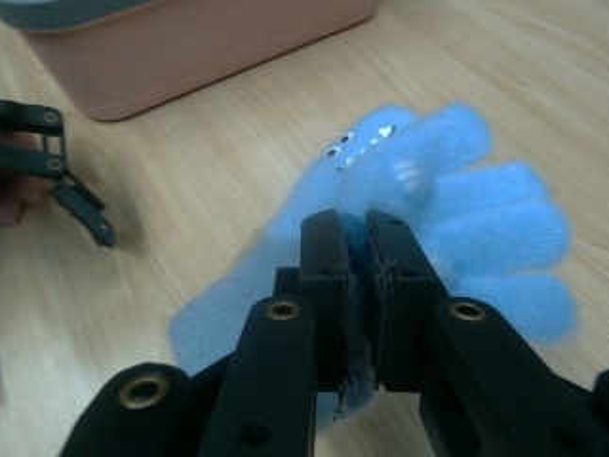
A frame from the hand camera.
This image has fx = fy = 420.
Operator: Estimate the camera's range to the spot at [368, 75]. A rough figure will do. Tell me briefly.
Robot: It's roughly 12 inches from the lens.
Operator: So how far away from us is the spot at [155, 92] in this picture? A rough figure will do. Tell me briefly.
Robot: The camera is 11 inches from the spot at [155, 92].
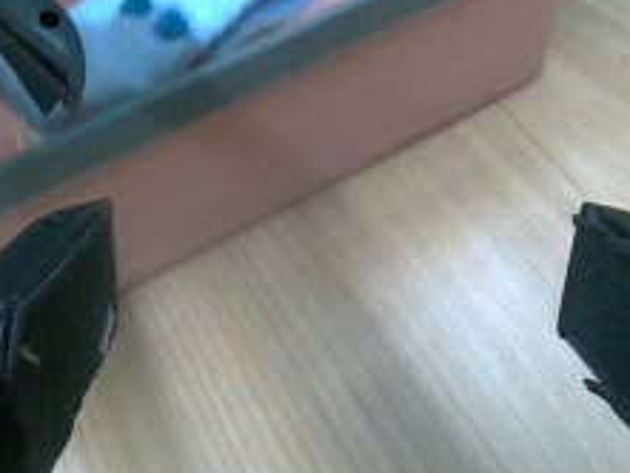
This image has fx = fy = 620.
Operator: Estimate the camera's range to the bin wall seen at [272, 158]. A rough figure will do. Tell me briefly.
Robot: It's roughly 9 inches from the lens.
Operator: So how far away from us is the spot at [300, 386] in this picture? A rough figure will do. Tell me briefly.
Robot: The camera is 8 inches from the spot at [300, 386].
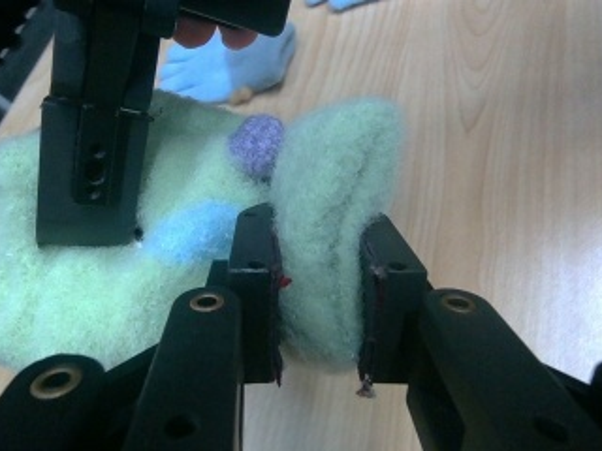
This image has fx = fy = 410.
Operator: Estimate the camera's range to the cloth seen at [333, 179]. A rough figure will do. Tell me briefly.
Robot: It's roughly 3 inches from the lens.
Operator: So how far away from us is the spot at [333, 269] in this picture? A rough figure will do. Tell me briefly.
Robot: The camera is 3 inches from the spot at [333, 269].
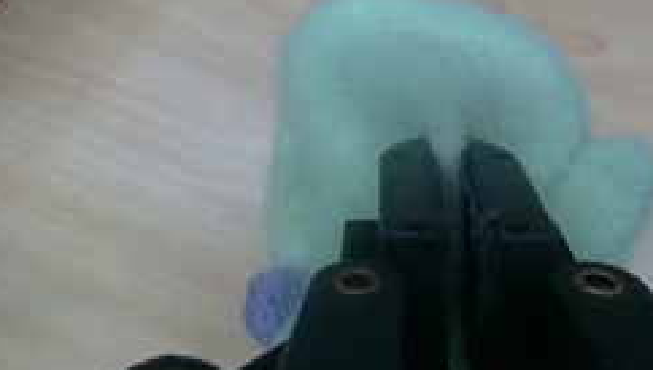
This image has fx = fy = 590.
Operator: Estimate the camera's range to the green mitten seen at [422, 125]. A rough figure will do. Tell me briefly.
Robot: It's roughly 4 inches from the lens.
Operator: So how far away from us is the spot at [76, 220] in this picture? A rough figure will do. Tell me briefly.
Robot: The camera is 8 inches from the spot at [76, 220].
